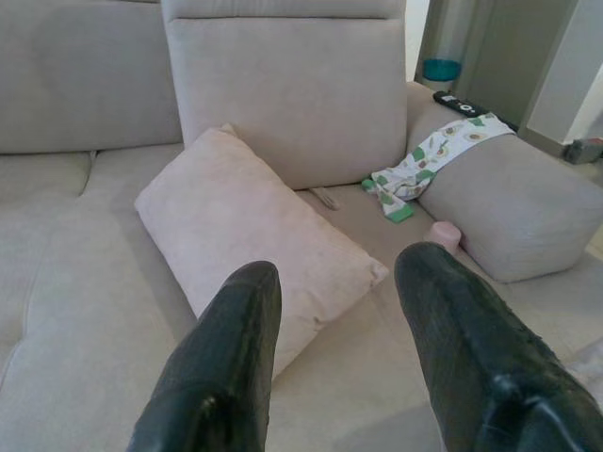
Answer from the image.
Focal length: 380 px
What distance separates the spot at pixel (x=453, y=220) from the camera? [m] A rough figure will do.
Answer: Around 0.86 metres
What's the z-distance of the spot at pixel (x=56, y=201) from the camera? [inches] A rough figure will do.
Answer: Around 34 inches
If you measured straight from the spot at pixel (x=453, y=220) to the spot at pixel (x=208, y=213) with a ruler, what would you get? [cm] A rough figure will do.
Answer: Around 55 centimetres
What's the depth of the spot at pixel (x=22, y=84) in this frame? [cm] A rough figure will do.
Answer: Around 96 centimetres
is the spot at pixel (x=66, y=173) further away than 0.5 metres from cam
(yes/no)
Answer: Yes
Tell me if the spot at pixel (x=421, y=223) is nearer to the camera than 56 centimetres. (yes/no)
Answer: No
